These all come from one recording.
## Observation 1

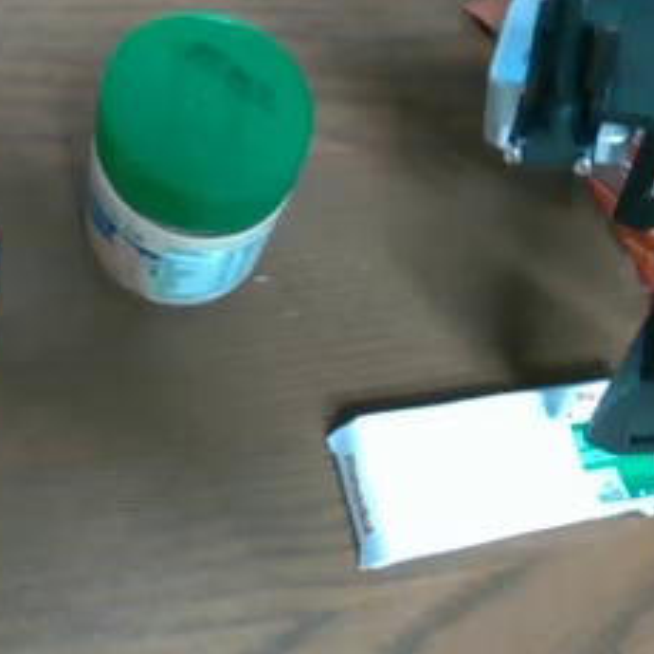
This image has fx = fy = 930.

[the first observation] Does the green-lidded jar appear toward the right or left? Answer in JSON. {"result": "left"}
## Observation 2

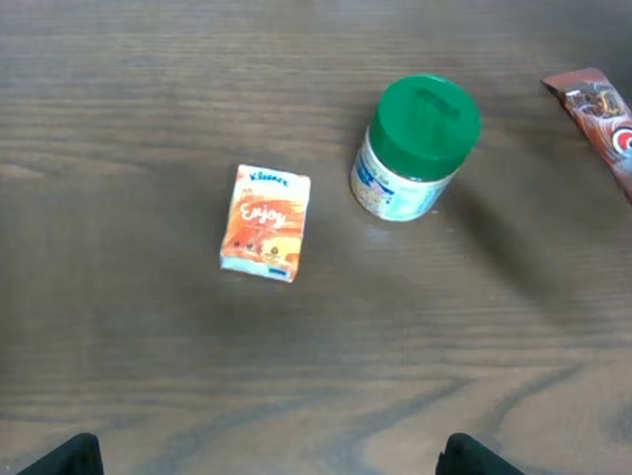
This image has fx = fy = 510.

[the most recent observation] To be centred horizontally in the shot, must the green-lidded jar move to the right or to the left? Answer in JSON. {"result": "left"}
